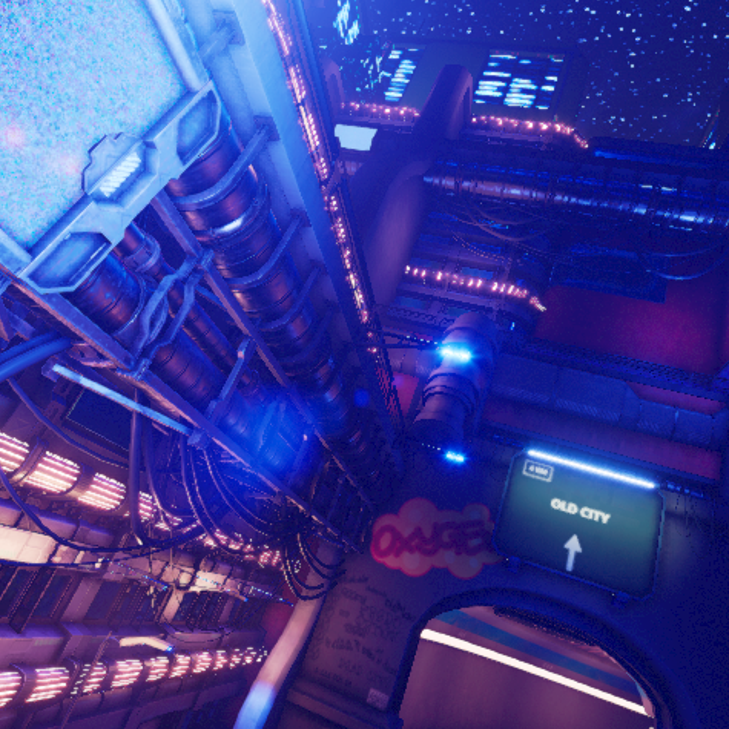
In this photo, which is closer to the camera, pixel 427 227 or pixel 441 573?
pixel 441 573

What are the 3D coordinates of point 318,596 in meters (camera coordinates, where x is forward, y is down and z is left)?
(22.48, 10.84, 2.11)

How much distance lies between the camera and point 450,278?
44489mm

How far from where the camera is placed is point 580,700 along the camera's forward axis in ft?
162

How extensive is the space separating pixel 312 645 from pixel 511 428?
16.4 metres

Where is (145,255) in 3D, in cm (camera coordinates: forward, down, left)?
(856, -182, 369)

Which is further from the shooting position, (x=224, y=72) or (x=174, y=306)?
(x=174, y=306)

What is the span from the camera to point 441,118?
4614 centimetres

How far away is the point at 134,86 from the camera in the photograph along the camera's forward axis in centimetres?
534

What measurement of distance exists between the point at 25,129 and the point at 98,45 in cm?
109

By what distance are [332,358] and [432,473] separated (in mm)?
15453

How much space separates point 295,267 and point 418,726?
1469 inches

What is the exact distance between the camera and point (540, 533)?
24.1 meters

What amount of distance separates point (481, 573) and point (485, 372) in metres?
10.8

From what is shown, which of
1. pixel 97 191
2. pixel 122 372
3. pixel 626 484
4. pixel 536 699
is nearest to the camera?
pixel 97 191

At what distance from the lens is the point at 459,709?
3974 cm

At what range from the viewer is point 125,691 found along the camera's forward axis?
16605mm

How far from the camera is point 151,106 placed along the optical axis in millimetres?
5583

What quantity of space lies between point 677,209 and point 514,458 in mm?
27495

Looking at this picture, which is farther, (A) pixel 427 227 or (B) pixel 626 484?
(A) pixel 427 227

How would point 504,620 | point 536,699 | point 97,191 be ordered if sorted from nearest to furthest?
point 97,191 < point 504,620 < point 536,699

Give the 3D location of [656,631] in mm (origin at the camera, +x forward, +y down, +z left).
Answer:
(21760, 12448, -13598)

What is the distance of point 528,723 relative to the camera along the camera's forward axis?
45710 millimetres
